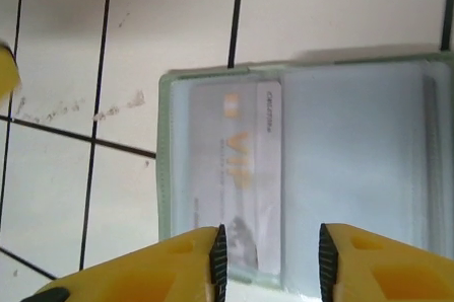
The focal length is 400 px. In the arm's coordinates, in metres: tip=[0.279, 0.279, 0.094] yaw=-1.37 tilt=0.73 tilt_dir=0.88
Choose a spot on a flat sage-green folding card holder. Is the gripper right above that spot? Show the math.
Flat sage-green folding card holder: pixel (366, 145)
Spot straight below the gripper: (372, 194)
Error right in the picture ≈ -0.002 m
Error up in the picture ≈ 0.020 m
Picture right, in the arm's axes = (cos(yaw), sin(yaw)) = (cos(-1.37), sin(-1.37)) = (0.199, -0.980)
Picture up, in the arm's axes = (-sin(yaw), cos(yaw)) = (0.980, 0.199)
Move = error right × picture right + error up × picture up = -0.002 × (0.199, -0.980) + 0.020 × (0.980, 0.199) = (0.019, 0.006) m
Goal = tip + move = (0.279, 0.279) + (0.019, 0.006) = (0.298, 0.285) m
Distance to move = √(0.019² + 0.006²) = 0.01992 m
Lined up (within 0.02 m)? 0.01992 < 0.02, so yes
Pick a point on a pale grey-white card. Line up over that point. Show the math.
Pale grey-white card: pixel (234, 175)
Spot straight below the gripper: (372, 194)
Error right in the picture ≈ -0.065 m
Error up in the picture ≈ 0.005 m
Picture right, in the arm's axes = (cos(yaw), sin(yaw)) = (cos(-1.37), sin(-1.37)) = (0.199, -0.980)
Picture up, in the arm's axes = (-sin(yaw), cos(yaw)) = (0.980, 0.199)
Move = error right × picture right + error up × picture up = -0.065 × (0.199, -0.980) + 0.005 × (0.980, 0.199) = (-0.008, 0.065) m
Goal = tip + move = (0.279, 0.279) + (-0.008, 0.065) = (0.271, 0.344) m
Distance to move = √((-0.008)² + 0.065²) = 0.065 m
Lined up before moving (within 0.02 m)? 0.065 ≥ 0.02, so no
